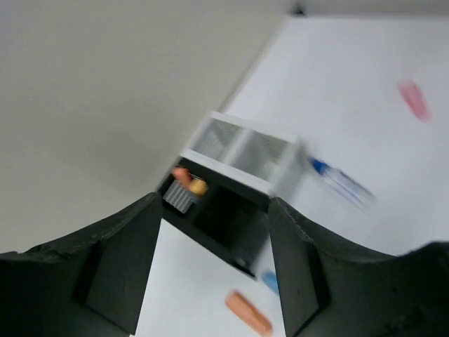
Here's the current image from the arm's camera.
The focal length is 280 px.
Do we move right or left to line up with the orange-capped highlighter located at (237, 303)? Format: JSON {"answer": "right"}
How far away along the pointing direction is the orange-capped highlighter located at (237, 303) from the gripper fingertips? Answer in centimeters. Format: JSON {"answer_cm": 3.5}
